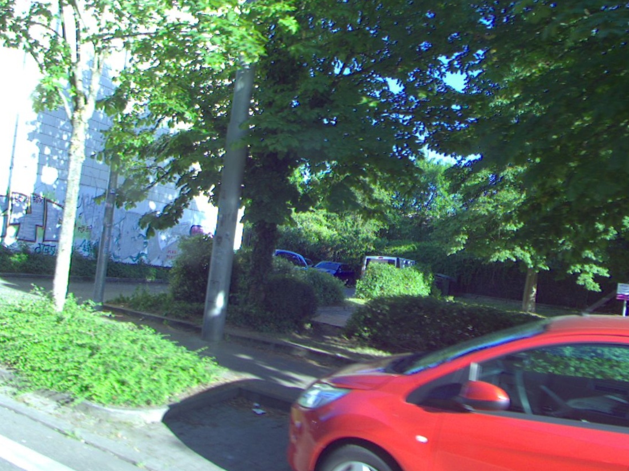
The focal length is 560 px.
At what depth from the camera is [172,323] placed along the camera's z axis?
29.1 feet

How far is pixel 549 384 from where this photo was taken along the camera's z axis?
166 inches

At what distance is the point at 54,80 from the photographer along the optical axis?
20.8ft

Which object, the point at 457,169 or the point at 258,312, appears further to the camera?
the point at 457,169

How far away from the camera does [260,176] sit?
8961mm

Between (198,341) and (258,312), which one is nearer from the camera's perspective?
(198,341)

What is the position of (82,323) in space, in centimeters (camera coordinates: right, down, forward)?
(-260, 94, 603)

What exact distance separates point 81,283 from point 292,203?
29.3 ft

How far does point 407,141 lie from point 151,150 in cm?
488

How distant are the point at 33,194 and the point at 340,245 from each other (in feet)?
83.4

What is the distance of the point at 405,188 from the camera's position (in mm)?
10364

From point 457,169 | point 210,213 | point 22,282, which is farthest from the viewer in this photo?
point 457,169

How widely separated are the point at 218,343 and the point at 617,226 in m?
5.49

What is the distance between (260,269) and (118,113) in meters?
3.43

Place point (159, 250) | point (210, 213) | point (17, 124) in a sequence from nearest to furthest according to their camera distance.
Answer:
point (17, 124) < point (159, 250) < point (210, 213)

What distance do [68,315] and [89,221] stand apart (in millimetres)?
11264

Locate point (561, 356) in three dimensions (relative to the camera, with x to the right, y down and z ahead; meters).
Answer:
(1.30, 0.62, 3.11)

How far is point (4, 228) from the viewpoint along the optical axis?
13.8 meters

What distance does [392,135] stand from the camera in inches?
311

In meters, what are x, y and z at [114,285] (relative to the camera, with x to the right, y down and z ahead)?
(-5.72, 1.38, 15.57)

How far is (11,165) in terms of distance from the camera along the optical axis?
545 inches

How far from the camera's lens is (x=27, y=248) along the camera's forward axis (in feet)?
47.2

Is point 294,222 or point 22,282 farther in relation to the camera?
point 22,282
